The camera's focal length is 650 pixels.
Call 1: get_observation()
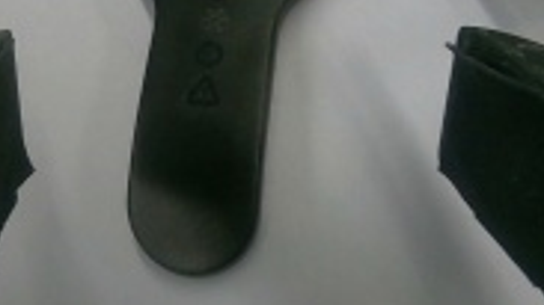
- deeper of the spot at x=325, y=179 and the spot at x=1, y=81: the spot at x=325, y=179
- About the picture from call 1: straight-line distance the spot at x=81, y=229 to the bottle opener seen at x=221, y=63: 45 mm
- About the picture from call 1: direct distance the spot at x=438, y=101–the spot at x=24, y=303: 93 mm
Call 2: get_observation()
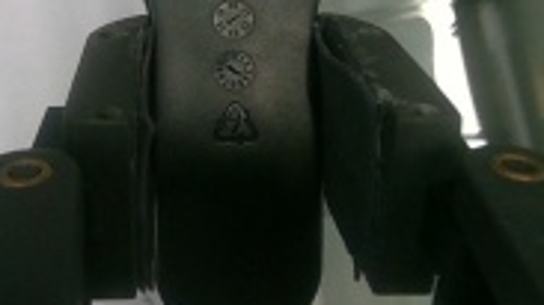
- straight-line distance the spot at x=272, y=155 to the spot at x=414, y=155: 20 mm
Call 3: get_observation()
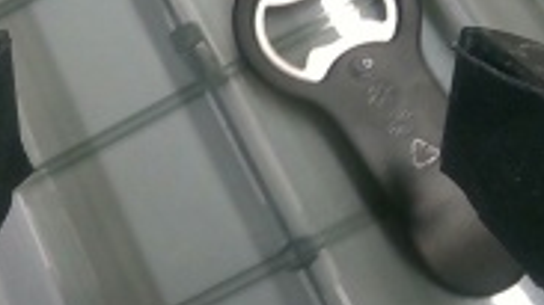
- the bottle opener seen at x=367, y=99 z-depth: 158 mm
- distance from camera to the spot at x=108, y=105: 172 mm
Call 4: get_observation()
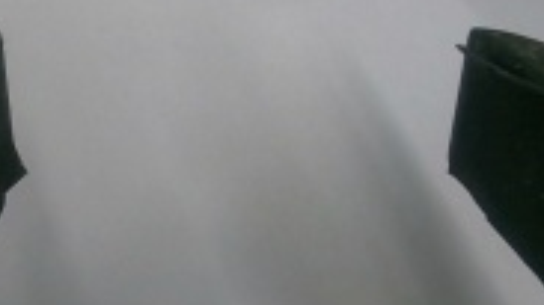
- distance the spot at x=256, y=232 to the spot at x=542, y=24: 73 mm
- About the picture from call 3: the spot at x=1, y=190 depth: 92 mm
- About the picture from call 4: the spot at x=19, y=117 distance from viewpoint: 143 mm
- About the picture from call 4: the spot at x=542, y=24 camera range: 140 mm
